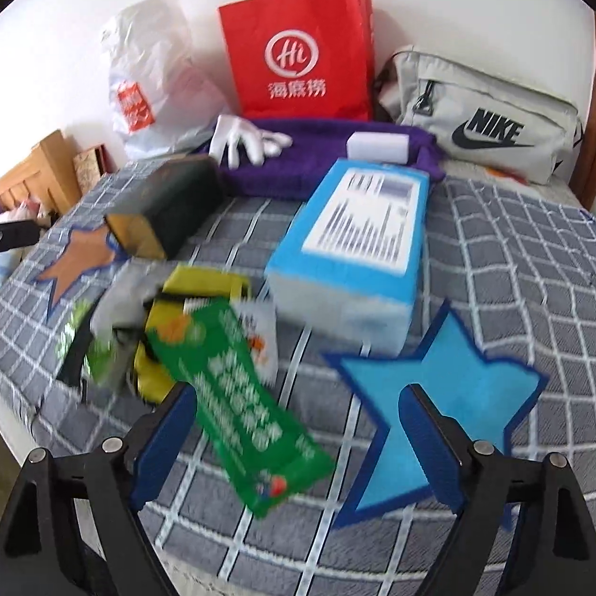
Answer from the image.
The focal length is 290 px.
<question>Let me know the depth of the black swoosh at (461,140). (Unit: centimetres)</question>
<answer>33.7</answer>
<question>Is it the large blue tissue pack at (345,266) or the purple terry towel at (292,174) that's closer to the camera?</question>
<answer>large blue tissue pack</answer>
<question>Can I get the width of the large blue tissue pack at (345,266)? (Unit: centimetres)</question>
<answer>8.6</answer>
